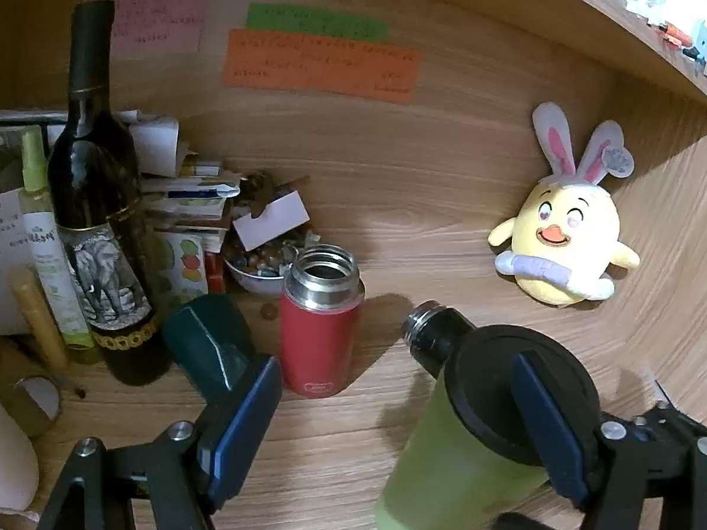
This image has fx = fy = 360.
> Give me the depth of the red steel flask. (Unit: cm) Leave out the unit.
24.1
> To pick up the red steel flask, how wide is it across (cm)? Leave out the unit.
5.7
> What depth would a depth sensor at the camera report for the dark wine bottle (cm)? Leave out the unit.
16.5
